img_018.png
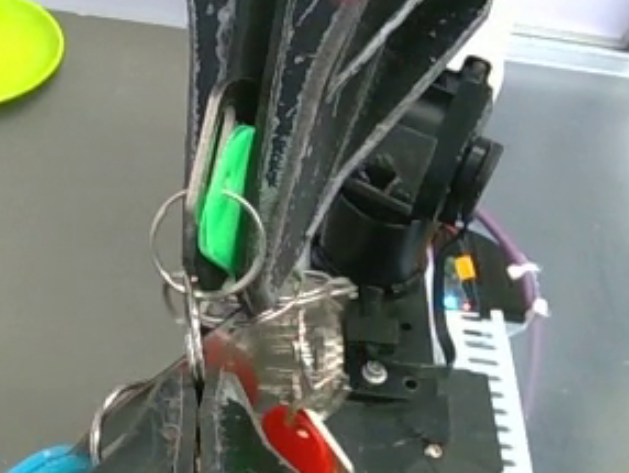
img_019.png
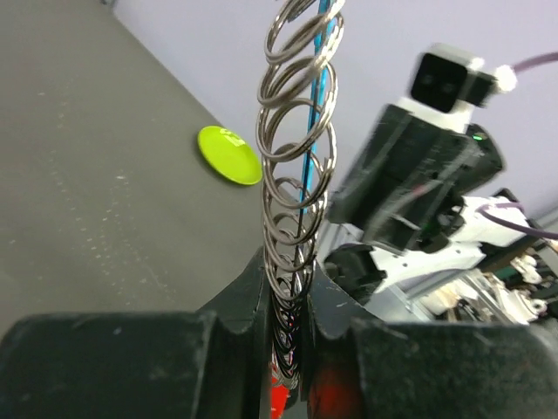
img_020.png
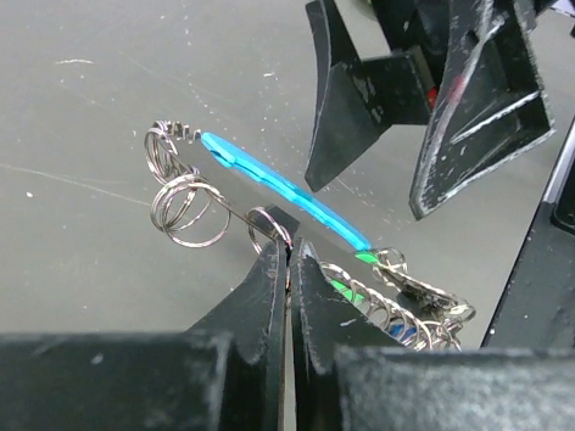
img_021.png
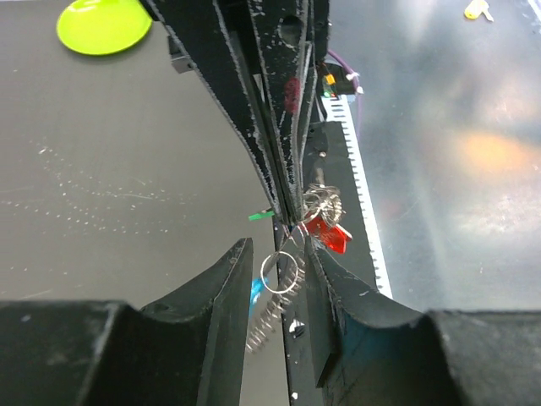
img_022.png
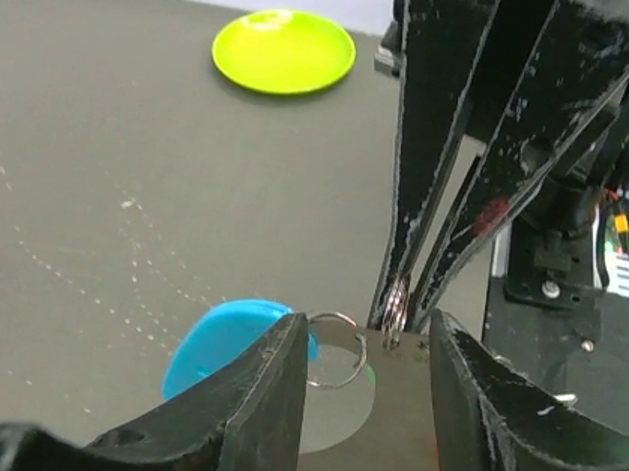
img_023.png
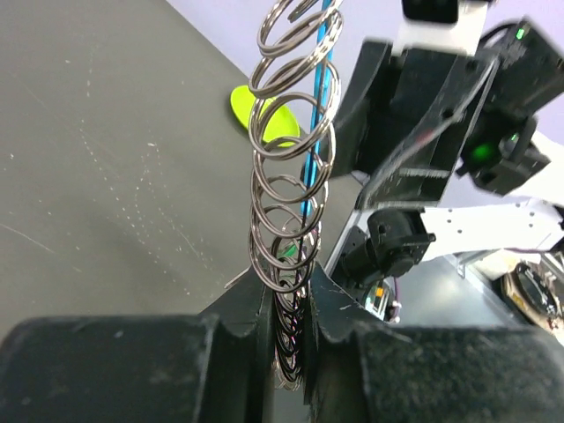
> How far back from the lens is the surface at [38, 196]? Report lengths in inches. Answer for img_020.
Approximately 17.1 in.
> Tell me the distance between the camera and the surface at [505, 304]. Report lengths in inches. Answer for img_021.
Approximately 15.1 in.
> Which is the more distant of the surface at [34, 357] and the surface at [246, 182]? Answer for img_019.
The surface at [246, 182].
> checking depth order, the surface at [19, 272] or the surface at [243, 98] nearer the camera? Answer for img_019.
The surface at [19, 272].
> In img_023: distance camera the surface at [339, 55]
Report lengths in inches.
Approximately 26.9 in.
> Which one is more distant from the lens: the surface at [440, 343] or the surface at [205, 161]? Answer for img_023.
The surface at [205, 161].
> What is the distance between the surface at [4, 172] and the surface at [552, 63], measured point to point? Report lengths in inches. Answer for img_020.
Approximately 24.2 in.
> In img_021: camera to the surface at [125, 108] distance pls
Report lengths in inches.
Approximately 19.3 in.
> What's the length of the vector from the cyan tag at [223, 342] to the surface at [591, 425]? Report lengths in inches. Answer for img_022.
Approximately 5.4 in.
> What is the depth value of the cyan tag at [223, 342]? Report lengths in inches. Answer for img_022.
Approximately 7.7 in.
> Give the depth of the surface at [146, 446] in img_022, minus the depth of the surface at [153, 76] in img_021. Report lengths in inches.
-17.7 in.
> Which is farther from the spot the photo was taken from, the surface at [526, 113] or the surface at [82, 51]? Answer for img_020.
The surface at [82, 51].
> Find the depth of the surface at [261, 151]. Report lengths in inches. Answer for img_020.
Approximately 18.6 in.
